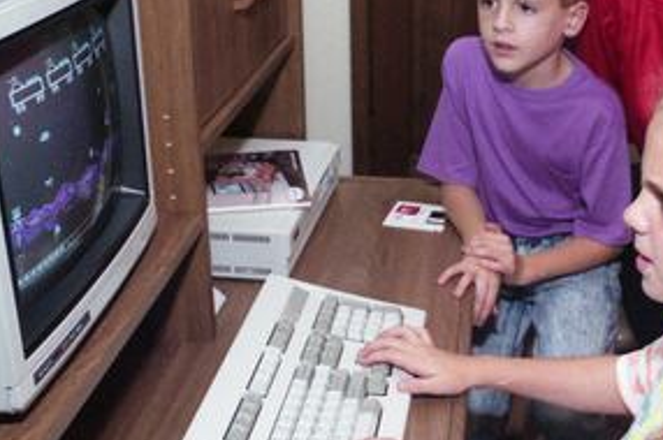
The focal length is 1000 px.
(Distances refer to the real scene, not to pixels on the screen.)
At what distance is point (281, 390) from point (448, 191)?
641 millimetres

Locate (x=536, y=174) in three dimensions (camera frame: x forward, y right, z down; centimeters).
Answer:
(164, 34, -7)

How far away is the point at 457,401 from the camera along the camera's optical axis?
3.79ft

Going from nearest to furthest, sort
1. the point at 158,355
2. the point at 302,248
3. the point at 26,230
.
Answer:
1. the point at 26,230
2. the point at 158,355
3. the point at 302,248

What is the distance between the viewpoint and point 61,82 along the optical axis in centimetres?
92

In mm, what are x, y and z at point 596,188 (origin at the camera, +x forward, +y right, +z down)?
(1550, 420, -49)

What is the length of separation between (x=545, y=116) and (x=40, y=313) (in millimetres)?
945

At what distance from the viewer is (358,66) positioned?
2748 millimetres

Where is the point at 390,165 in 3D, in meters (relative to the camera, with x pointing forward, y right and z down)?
(2.87, 0.17, -0.16)

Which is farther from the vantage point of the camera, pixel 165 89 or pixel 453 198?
pixel 453 198

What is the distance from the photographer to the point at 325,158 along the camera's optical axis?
1.70 meters

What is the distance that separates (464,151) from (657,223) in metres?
0.72

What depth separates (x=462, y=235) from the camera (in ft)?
5.13

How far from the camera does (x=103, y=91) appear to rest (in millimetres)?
1034

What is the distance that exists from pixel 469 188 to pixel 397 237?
0.16m

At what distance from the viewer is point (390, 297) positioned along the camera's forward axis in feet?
4.57

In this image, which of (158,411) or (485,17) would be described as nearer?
(158,411)

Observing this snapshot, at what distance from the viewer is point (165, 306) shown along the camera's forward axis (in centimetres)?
129

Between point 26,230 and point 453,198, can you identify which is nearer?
point 26,230

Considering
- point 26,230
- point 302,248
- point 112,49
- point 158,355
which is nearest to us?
point 26,230

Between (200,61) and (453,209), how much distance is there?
55 cm

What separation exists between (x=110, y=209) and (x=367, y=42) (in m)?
1.74

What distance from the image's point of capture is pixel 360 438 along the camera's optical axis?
3.40 ft
